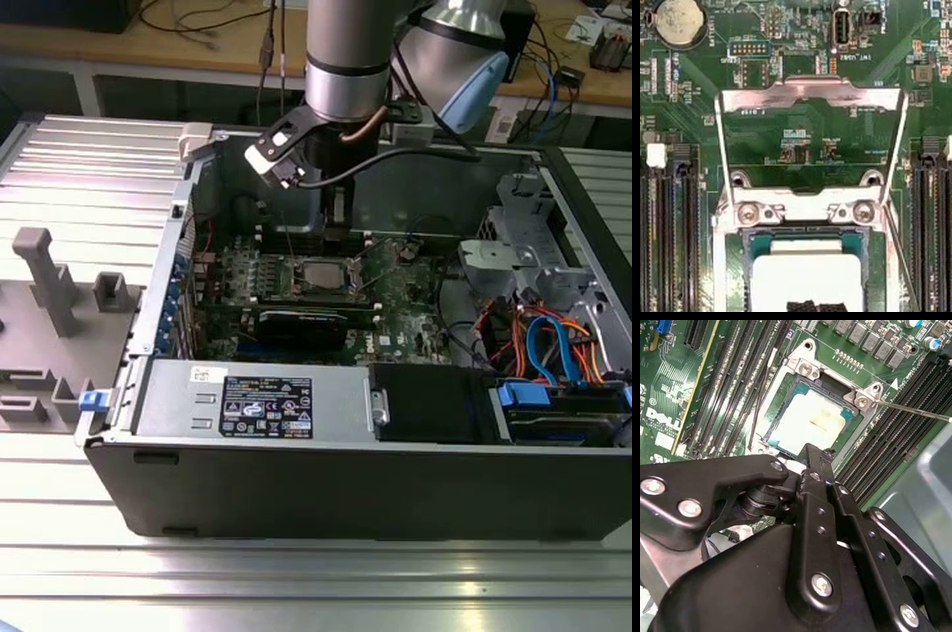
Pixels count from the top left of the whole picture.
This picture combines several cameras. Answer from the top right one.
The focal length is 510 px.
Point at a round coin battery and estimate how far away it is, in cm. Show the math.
Position in the image: (679, 18)
Opposite edges: (662, 38), (697, 3)
Size in pixels = √((697 - 662)² + (38 - 3)²) = 49 px
Physical size ≈ 2.0 cm
Distance from the camera = focal length × physical size / size in pixels = 510 × 2.0 / 49 = 20.8 cm
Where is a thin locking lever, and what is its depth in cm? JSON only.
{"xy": [908, 293], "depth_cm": 20.5}
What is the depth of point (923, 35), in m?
0.211
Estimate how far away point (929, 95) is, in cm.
21.0
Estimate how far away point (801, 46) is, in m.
0.211
